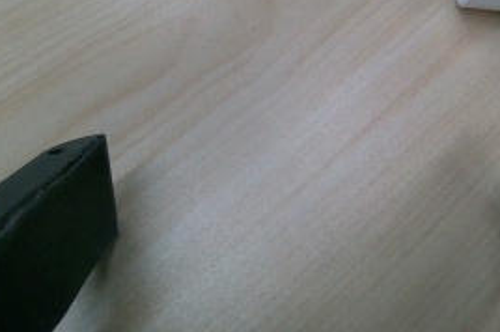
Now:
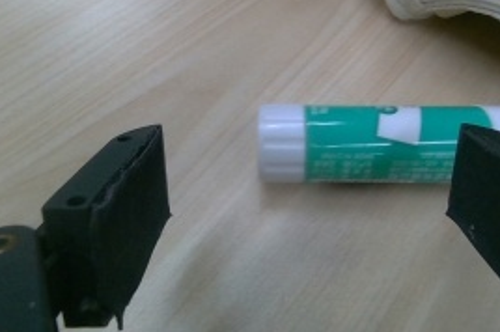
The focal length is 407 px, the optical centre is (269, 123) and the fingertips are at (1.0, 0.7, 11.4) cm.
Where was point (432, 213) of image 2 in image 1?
out of view
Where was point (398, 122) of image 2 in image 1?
out of view
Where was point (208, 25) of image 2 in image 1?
out of view
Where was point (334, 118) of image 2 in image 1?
out of view
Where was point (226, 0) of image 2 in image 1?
out of view
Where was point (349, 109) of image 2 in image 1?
out of view
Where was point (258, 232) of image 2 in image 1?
[459, 57]
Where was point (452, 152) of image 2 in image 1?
out of view
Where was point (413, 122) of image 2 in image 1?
out of view
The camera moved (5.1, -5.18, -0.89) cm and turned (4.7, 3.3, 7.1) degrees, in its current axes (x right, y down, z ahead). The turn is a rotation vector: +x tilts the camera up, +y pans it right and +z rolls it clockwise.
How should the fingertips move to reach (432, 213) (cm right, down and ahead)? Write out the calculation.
Match in image 1: out of view, so can't triangulate
Depth ≈ 13.7 cm
Right of the camera = (x - centre x) · depth / focal length = (432 - 269) · 13.7 / 407 = 5.5 cm
Down from the camera = (y - centre y) · depth / focal length = (213 - 123) · 13.7 / 407 = 3.0 cm
From the fingertips = (right, down, depth) - fingertips = (5.5, 3.0, 13.7) - (1.0, 0.7, 11.4) = (4.5, 2.3, 2.3) cm
Between the fingers? no
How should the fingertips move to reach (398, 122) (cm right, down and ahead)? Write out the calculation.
Match in image 1: out of view, so can't triangulate
Depth ≈ 12.6 cm
Right of the camera = (x - centre x) · depth / focal length = (398 - 269) · 12.6 / 407 = 4.0 cm
Down from the camera = (y - centre y) · depth / focal length = (122 - 123) · 12.6 / 407 = 0.0 cm
From the fingertips = (right, down, depth) - fingertips = (4.0, 0.0, 12.6) - (1.0, 0.7, 11.4) = (3.0, -0.7, 1.2) cm
Between the fingers? maybe
